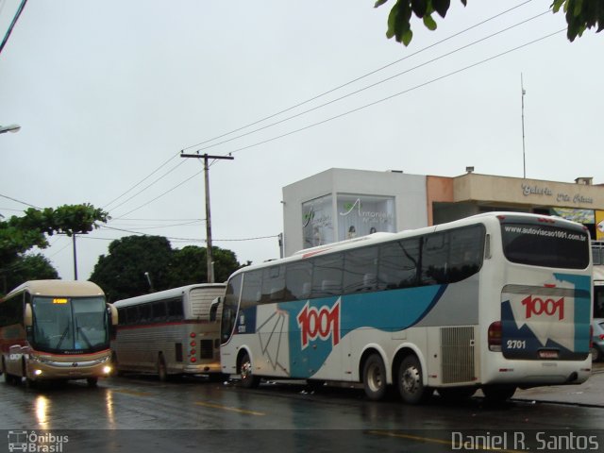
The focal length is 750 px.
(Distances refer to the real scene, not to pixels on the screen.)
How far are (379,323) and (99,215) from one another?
944 cm

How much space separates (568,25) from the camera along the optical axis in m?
5.41

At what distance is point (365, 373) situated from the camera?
16.2 metres

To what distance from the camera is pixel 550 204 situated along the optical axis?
3919cm

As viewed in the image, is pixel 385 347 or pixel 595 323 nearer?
pixel 385 347

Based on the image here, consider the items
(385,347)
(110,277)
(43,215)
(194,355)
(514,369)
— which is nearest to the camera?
(514,369)

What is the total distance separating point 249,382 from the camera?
21.4 metres

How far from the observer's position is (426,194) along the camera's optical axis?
3684 cm

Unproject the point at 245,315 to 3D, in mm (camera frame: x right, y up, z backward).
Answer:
(-1615, -2565, -21703)

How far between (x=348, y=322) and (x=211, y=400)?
3.55 m

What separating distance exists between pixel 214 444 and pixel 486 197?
2943 cm

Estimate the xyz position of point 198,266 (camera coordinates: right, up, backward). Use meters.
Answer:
(-10.23, -3.97, -74.75)

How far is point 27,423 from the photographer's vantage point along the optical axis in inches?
528

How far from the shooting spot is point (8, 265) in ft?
72.0

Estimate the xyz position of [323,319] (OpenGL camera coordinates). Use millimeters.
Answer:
(503, -2204, -17891)

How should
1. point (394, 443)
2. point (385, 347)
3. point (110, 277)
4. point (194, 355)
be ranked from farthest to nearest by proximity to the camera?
1. point (110, 277)
2. point (194, 355)
3. point (385, 347)
4. point (394, 443)

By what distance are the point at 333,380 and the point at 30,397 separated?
8.17 m

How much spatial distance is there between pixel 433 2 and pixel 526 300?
30.5 feet

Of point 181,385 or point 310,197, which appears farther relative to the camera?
point 310,197

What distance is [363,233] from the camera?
35.2m

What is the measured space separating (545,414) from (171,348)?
16.1 meters

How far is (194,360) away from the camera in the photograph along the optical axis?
2475cm

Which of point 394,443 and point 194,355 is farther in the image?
point 194,355
